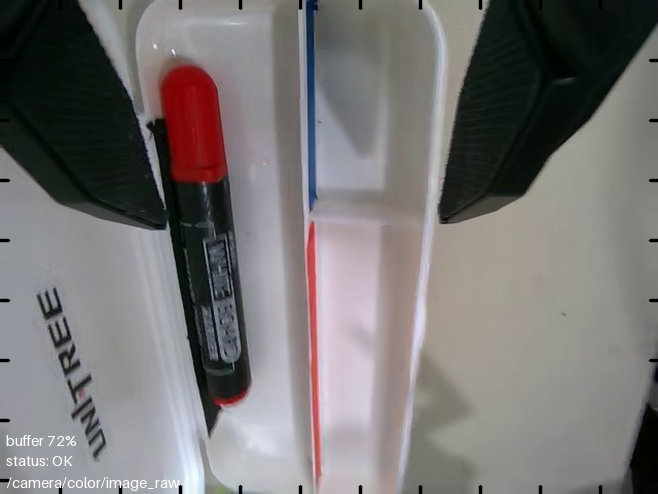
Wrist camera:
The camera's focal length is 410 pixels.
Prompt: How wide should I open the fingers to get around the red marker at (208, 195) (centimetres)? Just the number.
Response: 1.7

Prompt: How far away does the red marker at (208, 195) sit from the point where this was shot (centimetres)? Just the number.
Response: 12.9

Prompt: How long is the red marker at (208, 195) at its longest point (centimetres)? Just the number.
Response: 12.2

